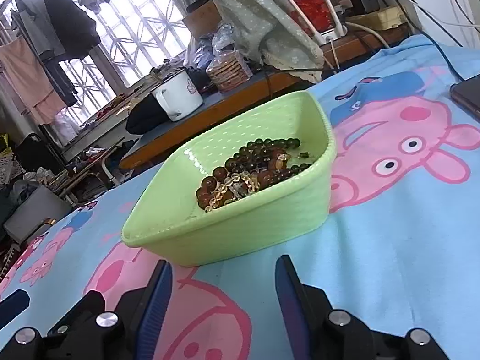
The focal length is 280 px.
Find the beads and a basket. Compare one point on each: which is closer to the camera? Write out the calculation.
Beads: at (248, 172), depth: about 23.9 cm
Basket: at (243, 223), depth: about 16.4 cm
Compare the depths: 16.4 < 23.9
Answer: basket
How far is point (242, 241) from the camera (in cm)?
17.9
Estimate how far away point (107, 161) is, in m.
1.844
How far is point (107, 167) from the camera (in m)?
1.816
